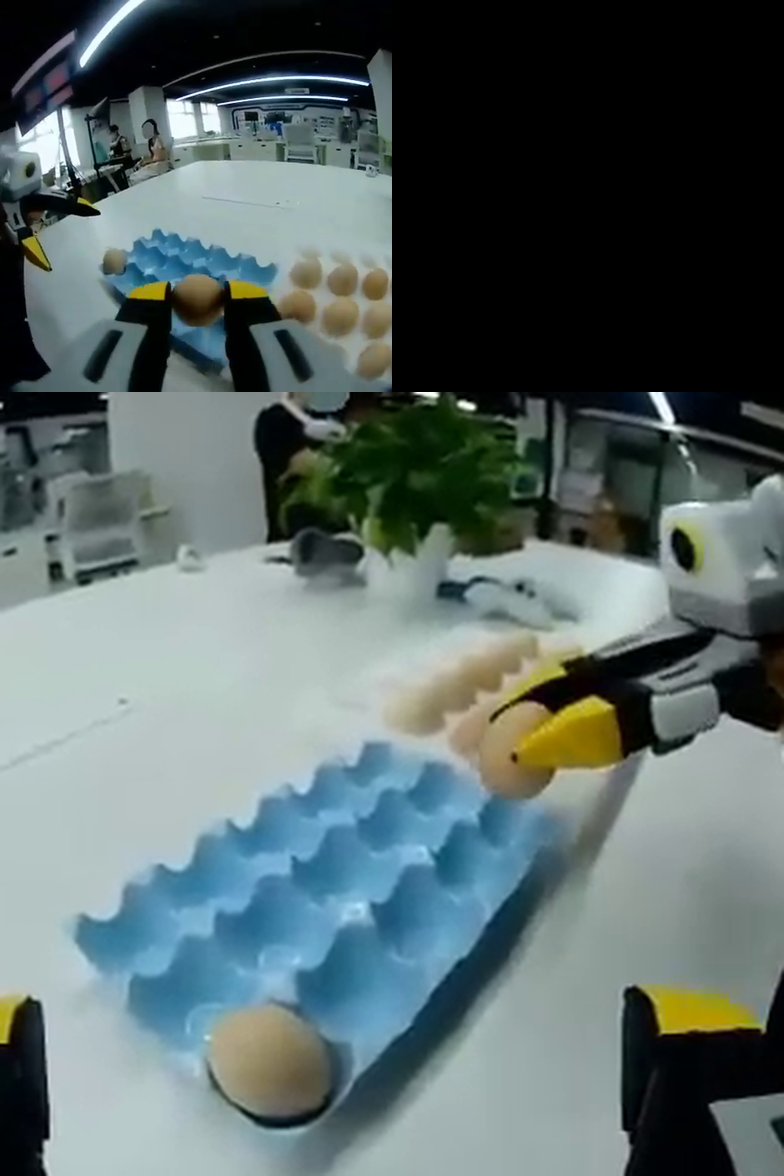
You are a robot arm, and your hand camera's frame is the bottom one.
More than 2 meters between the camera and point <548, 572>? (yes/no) no
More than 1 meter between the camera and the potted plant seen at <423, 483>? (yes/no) no
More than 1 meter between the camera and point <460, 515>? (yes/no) no
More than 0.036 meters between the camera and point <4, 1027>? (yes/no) yes
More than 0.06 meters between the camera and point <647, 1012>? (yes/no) yes
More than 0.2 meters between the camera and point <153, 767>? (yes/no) yes
